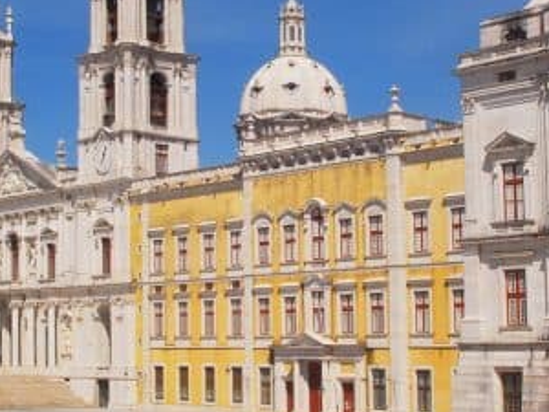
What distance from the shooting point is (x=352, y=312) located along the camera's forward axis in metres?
60.4

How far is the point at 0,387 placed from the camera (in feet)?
243

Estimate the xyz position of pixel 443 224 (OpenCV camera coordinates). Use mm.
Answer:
(6206, 668, 55958)

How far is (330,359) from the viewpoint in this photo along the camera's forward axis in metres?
60.7

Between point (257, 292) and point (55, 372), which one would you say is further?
point (55, 372)

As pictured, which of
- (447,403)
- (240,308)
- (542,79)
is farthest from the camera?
(240,308)

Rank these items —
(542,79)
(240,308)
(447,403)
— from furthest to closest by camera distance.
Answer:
(240,308)
(447,403)
(542,79)

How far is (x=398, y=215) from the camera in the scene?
190ft

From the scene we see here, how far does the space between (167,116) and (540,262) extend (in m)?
37.6

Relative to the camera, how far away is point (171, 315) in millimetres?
70514

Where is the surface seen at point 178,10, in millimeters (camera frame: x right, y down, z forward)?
(-4931, -10042, 77832)

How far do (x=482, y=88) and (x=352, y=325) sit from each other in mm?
18963

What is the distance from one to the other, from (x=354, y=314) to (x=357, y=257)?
228 cm

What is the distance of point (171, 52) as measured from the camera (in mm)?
76738

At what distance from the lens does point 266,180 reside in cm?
6451

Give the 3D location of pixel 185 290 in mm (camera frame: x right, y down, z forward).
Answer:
(-4038, 3823, 69526)

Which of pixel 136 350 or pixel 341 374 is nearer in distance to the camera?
pixel 341 374

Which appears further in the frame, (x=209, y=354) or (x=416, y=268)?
(x=209, y=354)

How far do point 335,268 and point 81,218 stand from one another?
19.7 metres

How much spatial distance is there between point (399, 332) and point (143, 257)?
18.2 m

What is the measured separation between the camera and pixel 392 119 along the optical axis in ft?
190

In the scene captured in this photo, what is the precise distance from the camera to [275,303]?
64192mm

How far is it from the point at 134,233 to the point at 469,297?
105ft
